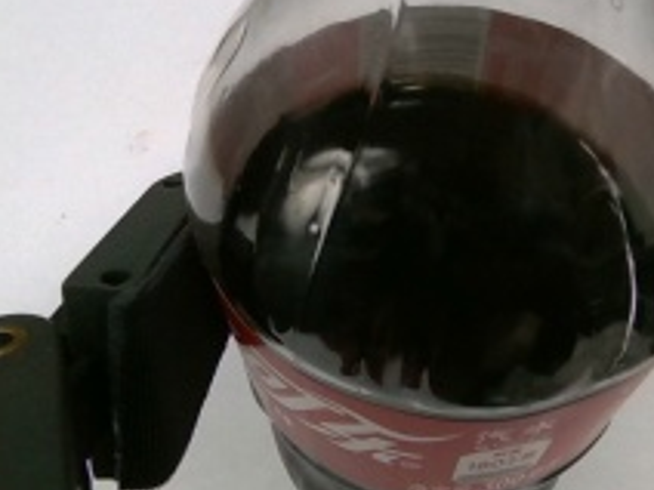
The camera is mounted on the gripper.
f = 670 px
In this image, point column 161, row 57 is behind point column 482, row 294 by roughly 22.7 centimetres.
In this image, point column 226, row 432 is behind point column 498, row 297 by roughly 14.5 centimetres.
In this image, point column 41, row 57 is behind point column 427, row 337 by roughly 22.7 centimetres.
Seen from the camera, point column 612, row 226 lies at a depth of 6.5 centimetres.
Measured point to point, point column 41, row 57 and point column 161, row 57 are 5.1 centimetres apart.
